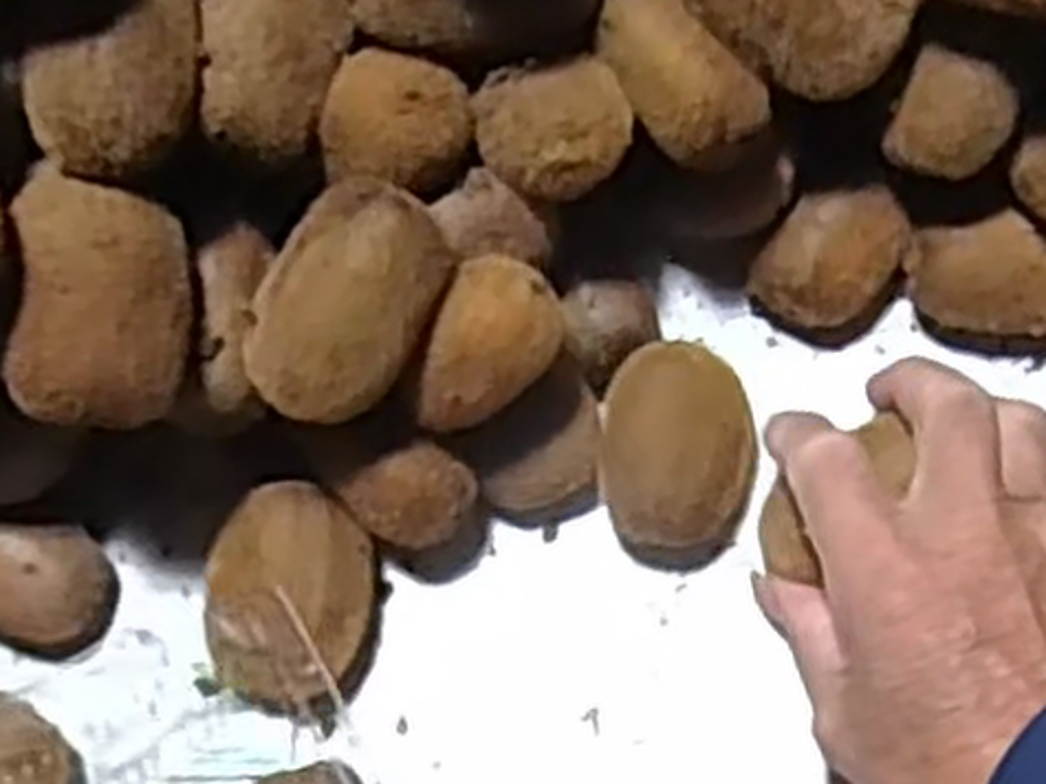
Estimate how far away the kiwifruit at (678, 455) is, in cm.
51.2
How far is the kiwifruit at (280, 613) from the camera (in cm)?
49.5
